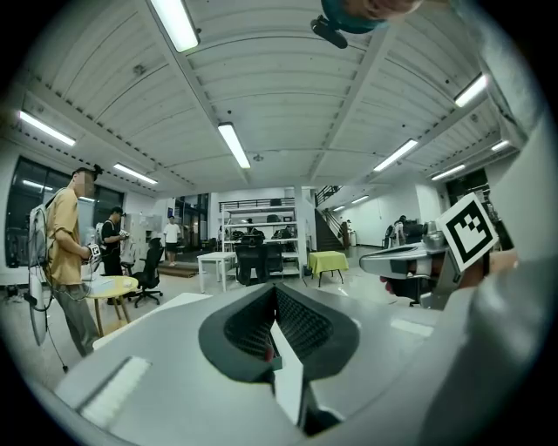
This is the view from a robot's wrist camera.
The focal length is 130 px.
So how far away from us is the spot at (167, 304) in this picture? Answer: Approximately 1.6 ft.
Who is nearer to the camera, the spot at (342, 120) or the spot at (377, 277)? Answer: The spot at (342, 120).
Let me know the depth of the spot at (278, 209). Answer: Approximately 11.3 ft.
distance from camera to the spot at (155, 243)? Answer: Approximately 5.6 ft.
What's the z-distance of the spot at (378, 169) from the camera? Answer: Approximately 8.0 ft.
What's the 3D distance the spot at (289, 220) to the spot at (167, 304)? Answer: Approximately 10.2 ft.
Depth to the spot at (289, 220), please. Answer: Approximately 11.3 ft.
